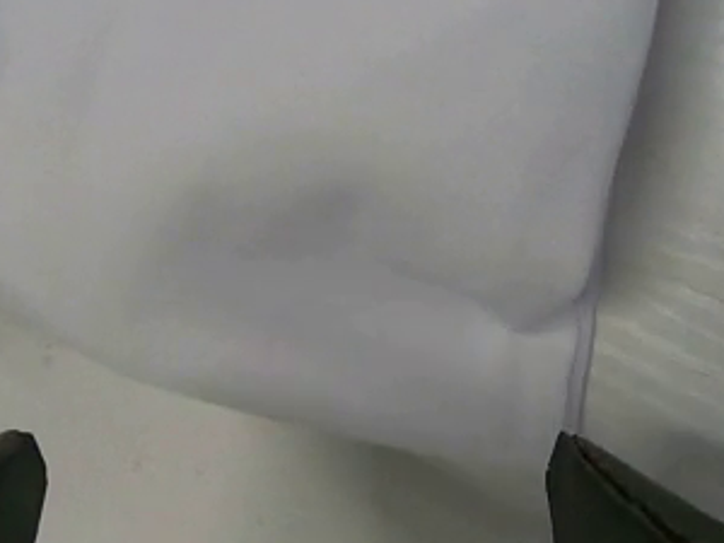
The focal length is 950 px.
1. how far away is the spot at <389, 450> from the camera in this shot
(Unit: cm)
About 20.5 cm
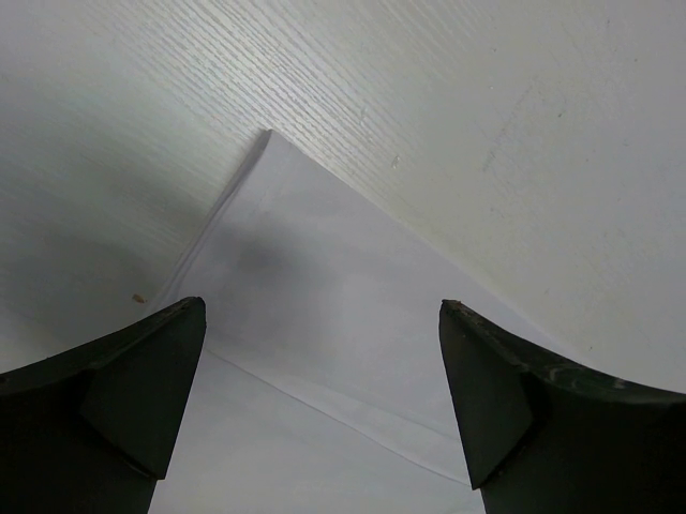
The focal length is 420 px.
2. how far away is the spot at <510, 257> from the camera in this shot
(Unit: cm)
About 28.9 cm
